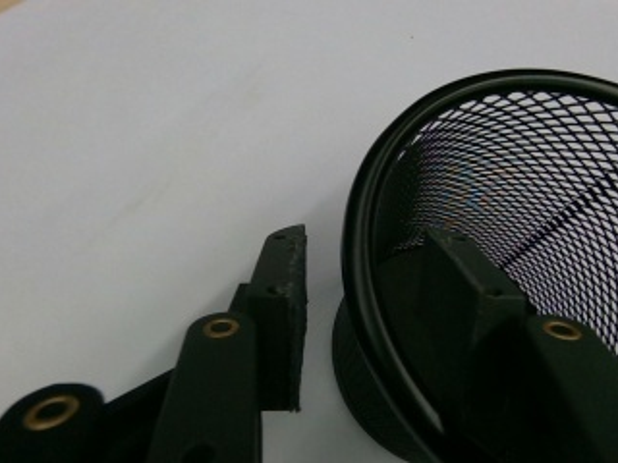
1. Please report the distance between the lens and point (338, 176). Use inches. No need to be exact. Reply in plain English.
Relative to the camera, point (338, 176) sits at a depth of 8 in.
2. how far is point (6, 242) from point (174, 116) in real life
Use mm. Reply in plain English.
Between point (174, 116) and point (6, 242), the distance is 95 mm.
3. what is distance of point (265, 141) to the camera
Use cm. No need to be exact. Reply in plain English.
In this image, the depth of point (265, 141) is roughly 21 cm.
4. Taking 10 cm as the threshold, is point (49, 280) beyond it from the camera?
yes
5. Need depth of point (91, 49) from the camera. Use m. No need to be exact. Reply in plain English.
From the lens, point (91, 49) is about 0.24 m away.
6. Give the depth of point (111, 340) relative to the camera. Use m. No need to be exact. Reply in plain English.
The depth of point (111, 340) is 0.17 m.
